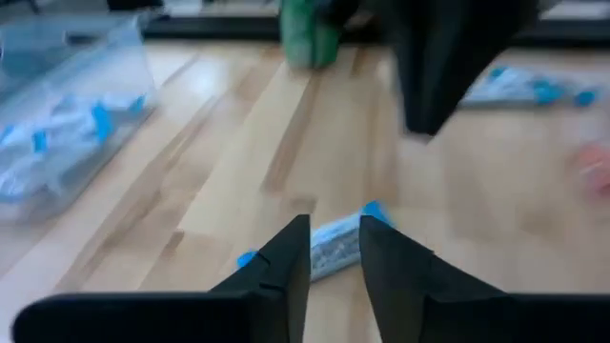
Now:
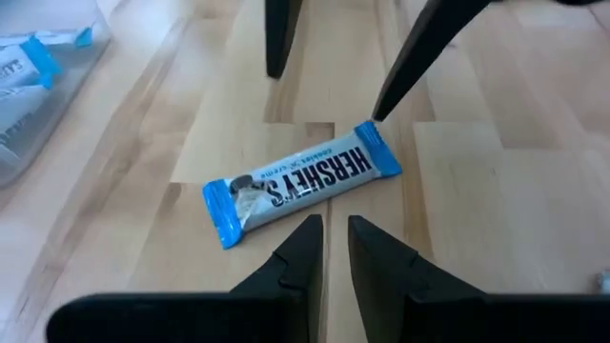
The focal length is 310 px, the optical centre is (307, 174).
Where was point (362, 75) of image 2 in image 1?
[348, 160]
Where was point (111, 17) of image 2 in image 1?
[160, 89]
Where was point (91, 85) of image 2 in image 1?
[133, 141]
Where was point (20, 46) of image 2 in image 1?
[90, 108]
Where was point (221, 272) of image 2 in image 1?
hidden
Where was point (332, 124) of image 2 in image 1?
[315, 199]
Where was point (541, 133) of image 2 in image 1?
[486, 229]
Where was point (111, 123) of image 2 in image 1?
[142, 175]
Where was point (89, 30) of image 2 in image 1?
[142, 98]
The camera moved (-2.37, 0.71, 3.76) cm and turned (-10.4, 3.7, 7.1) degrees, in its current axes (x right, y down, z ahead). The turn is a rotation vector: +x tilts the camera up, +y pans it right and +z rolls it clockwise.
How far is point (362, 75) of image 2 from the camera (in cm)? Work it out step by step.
Same point in image 1: (348, 160)
Lens distortion: small
Corrected for the turn = (348, 160) rotated by (10.4, -3.7, -7.1) degrees = (323, 99)
Parallax in x = 323 − 362 = -39 px
Pixels from centre = 323 − 307 = 16 px
Depth = (focal length × move right − pixels from centre × move ahead) ÷ parallax = (310 × (-2.37) − 16 × 3.76) ÷ (-39) = (-734.7 − 60.16) ÷ (-39) = -794.86 ÷ (-39) = 20.4 cm
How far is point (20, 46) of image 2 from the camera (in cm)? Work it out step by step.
Same point in image 1: (90, 108)
Lens distortion: small
Corrected for the turn = (90, 108) rotated by (10.4, -3.7, -7.1) degrees = (35, 73)
Parallax in y = 73 − 46 = 27 px
Pixels from centre = 73 − 174 = -101 px
Depth = (focal length × move down − pixels from centre × move ahead) ÷ parallax = (310 × 0.71 − (-101) × 3.76) ÷ 27 = (220.1 − (-379.76)) ÷ 27 = 599.86 ÷ 27 = 22.2 cm
